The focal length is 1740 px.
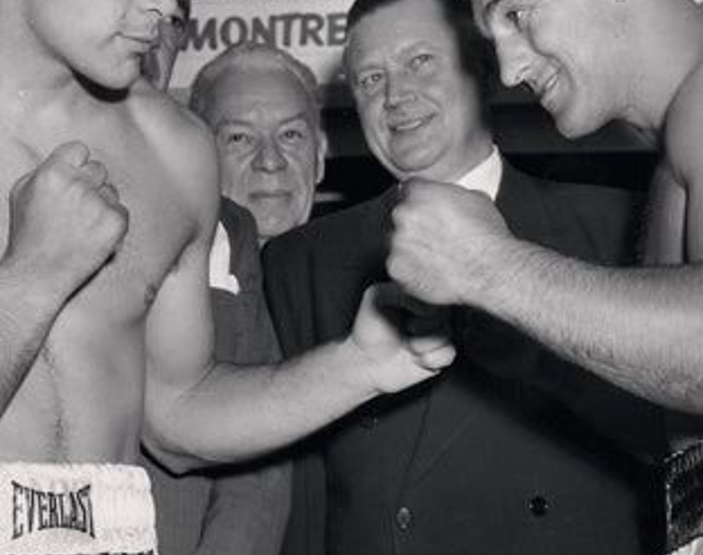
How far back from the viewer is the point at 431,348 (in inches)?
60.6

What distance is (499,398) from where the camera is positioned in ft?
5.80

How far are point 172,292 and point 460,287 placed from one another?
34cm

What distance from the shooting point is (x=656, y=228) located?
59.1 inches

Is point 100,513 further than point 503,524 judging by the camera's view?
No

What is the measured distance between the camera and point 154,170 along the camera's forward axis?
1563mm

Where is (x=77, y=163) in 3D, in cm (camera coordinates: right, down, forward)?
(-23, -9, 143)

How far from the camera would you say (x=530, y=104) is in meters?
2.04

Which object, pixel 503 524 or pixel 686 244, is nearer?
pixel 686 244

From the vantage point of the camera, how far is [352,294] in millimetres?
1824

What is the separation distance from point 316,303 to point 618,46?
0.48m

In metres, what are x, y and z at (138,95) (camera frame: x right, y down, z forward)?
(-0.20, -0.17, 1.60)

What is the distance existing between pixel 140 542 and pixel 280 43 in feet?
2.52

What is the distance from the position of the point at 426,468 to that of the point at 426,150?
13.8 inches

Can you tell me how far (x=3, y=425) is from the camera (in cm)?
140

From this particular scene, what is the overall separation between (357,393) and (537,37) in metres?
0.36

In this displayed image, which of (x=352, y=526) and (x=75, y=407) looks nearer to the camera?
(x=75, y=407)

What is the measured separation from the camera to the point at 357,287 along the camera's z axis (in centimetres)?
182

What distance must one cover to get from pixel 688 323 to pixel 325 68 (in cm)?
90

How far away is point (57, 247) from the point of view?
139 cm

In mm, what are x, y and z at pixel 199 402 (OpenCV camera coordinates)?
(-140, 115, 1606)
